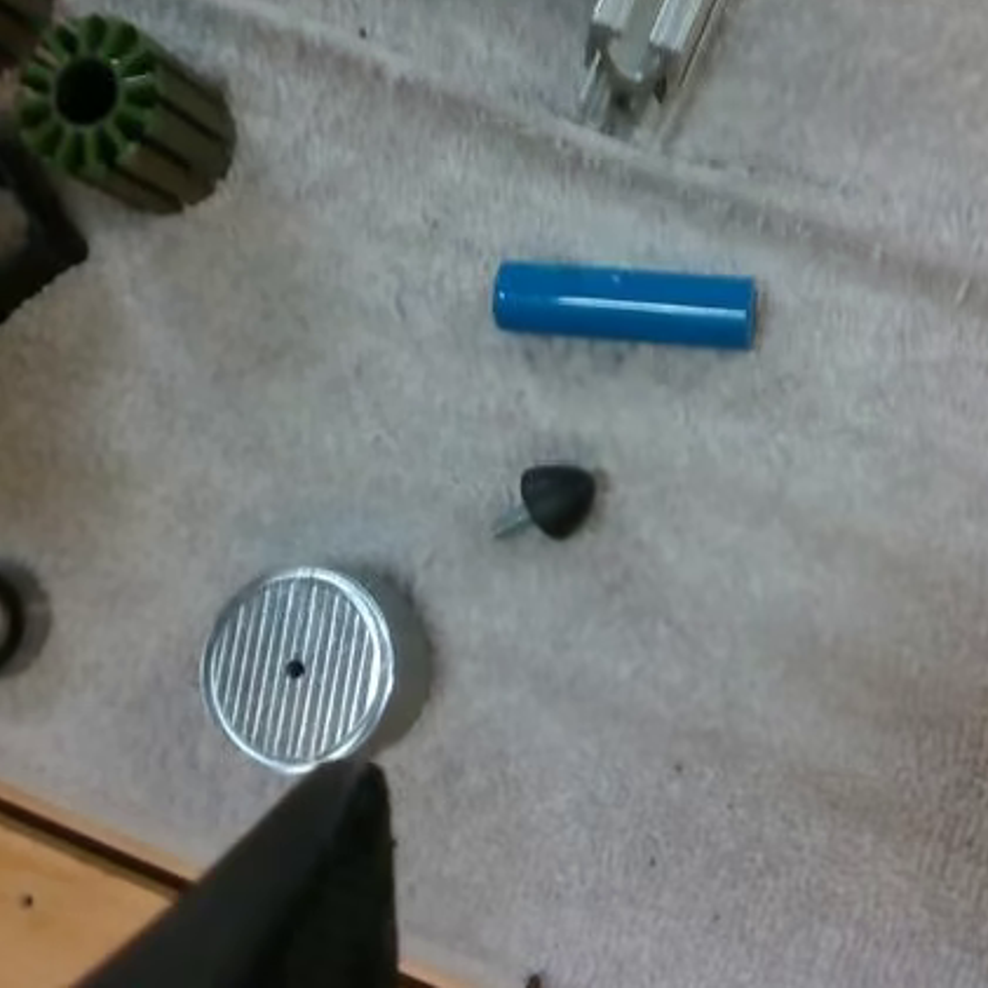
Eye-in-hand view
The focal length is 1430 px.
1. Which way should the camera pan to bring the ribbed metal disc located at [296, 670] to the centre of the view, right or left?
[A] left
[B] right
A
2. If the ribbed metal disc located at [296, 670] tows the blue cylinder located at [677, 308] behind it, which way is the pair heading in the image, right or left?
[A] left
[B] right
A
